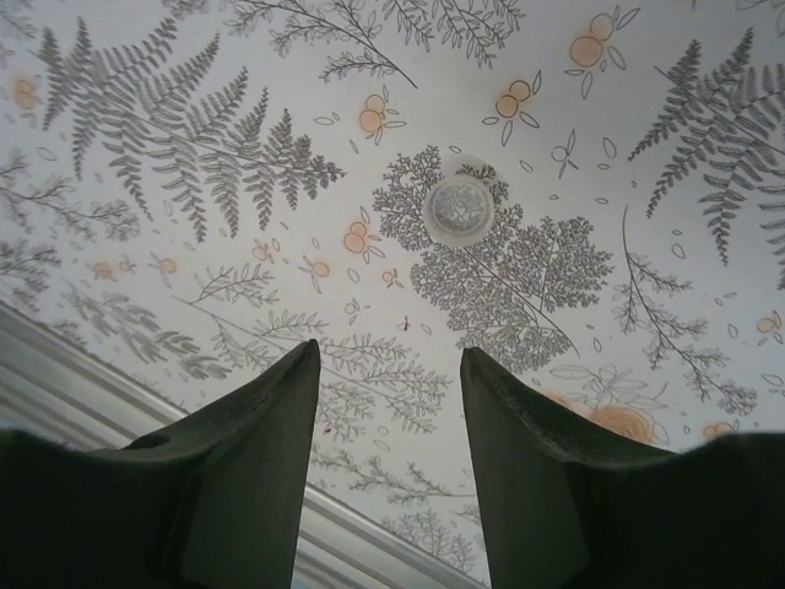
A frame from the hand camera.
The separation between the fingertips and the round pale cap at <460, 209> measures 10.6 centimeters.
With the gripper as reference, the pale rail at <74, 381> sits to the left.
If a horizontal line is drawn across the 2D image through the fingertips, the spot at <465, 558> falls below it.
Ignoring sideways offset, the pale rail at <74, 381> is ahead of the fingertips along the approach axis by 7.7 centimeters.
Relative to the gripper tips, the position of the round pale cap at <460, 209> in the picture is higher.
